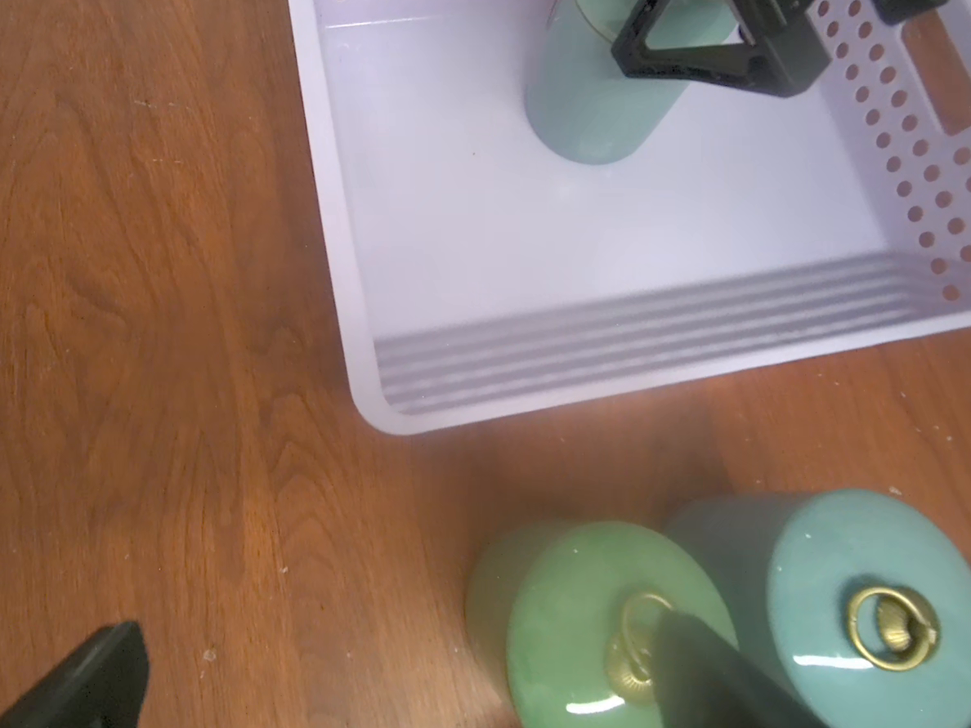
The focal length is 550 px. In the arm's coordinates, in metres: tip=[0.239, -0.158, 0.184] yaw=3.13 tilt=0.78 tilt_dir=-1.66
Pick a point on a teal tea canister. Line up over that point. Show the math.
Teal tea canister: at (848, 587)
Going straight down, the gripper lands at: (373, 559)
Gap right in the picture ≈ 0.157 m
Gap up in the picture ≈ -0.003 m
Picture right, in the arm's axes = (cos(yaw), sin(yaw)) = (cos(3.13), sin(3.13)) = (-1.000, 0.012)
Picture up, in the arm's axes = (-sin(yaw), cos(yaw)) = (-0.012, -1.000)
Move = gap right · picture right + gap up · picture up = 0.157 · (-1.000, 0.012) + (-0.003) · (-0.012, -1.000) = (-0.157, 0.005) m
Target = tip + move = (0.239, -0.158) + (-0.157, 0.005) = (0.082, -0.153) m
Length of the move = √((-0.157)² + 0.005²) = 0.157 m
Already lined up (within 0.02 m)? 0.157 ≥ 0.02, so no
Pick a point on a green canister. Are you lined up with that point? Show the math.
Green canister: at (570, 587)
Going straight down, the gripper lands at: (373, 559)
Gap right in the picture ≈ 0.062 m
Gap up in the picture ≈ -0.002 m
Picture right, in the arm's axes = (cos(yaw), sin(yaw)) = (cos(3.13), sin(3.13)) = (-1.000, 0.012)
Picture up, in the arm's axes = (-sin(yaw), cos(yaw)) = (-0.012, -1.000)
Move = gap right · picture right + gap up · picture up = 0.062 · (-1.000, 0.012) + (-0.002) · (-0.012, -1.000) = (-0.062, 0.003) m
Target = tip + move = (0.239, -0.158) + (-0.062, 0.003) = (0.177, -0.155) m
Length of the move = √((-0.062)² + 0.003²) = 0.062 m
Lined up (within 0.02 m)? 0.062 ≥ 0.02, so no
